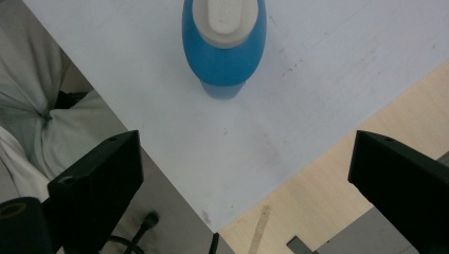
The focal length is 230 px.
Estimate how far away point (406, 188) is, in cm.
7.2
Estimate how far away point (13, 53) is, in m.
0.42
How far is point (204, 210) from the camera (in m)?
0.32
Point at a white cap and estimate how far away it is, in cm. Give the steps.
Pixel: (225, 18)
Edges: (195, 24), (254, 24)
Apparent size = 254 − 195 = 59 px
Actual size ≈ 2.9 cm
Distance = focal length × actual size / apparent size = 230 × 2.9 / 59 = 11.3 cm
